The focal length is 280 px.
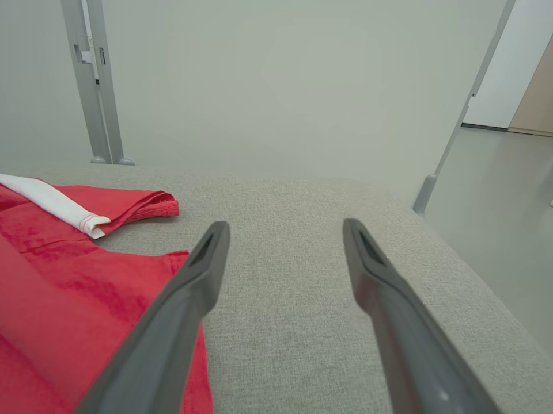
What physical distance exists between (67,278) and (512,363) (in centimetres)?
38.0

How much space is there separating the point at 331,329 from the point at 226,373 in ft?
0.296

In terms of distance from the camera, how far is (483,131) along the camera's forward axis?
2975mm

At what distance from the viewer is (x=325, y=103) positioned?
0.768 metres

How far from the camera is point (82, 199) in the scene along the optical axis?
28.8cm

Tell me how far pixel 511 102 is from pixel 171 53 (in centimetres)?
357.6

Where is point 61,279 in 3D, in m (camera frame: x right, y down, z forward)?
(-0.175, 0.059, 0.229)

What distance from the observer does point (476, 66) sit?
78.7cm

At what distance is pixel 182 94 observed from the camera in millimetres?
703

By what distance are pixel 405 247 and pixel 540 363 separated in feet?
0.519

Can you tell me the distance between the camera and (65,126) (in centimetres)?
70.0

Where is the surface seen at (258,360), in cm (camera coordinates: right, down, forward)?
(-1.2, 11.1, 20.6)

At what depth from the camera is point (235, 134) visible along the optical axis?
77.5 centimetres

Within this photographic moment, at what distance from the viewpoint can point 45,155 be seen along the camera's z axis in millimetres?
729

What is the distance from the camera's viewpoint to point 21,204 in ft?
0.915

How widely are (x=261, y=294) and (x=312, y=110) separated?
2.070 ft

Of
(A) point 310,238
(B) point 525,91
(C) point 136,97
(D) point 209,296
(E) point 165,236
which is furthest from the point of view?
(B) point 525,91

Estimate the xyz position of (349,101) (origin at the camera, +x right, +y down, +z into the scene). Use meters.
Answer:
(0.201, -0.288, 0.777)

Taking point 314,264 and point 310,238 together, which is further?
point 310,238

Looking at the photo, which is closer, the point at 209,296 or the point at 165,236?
the point at 209,296

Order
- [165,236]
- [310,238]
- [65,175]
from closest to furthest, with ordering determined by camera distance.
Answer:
[165,236]
[310,238]
[65,175]

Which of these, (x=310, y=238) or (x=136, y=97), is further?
(x=136, y=97)

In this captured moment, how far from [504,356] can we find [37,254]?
0.419 metres
